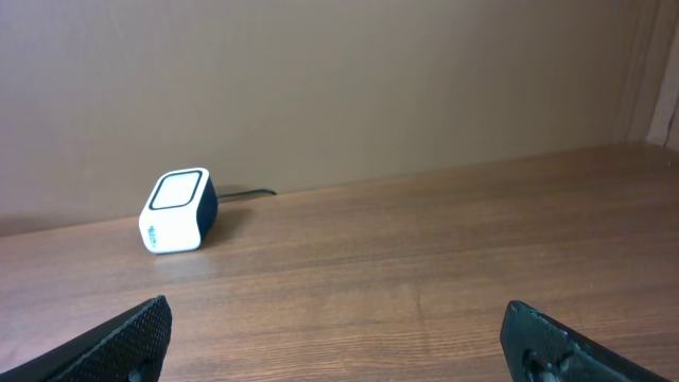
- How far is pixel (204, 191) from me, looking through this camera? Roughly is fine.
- 52 centimetres
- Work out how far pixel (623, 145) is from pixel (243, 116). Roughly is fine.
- 66 centimetres
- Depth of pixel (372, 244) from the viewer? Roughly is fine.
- 45 centimetres
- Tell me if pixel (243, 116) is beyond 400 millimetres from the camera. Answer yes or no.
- yes
